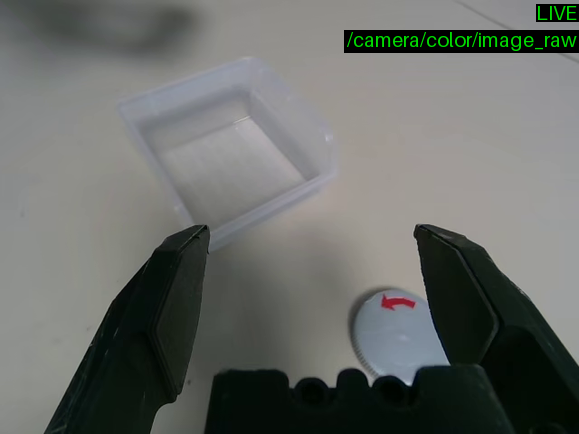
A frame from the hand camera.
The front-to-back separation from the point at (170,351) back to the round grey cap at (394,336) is 0.112 m.
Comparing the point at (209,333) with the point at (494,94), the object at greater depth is the point at (494,94).
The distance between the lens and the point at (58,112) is 0.288 m.
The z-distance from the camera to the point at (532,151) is 0.288 m.
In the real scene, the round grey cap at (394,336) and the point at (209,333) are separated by 0.101 m, point to point.
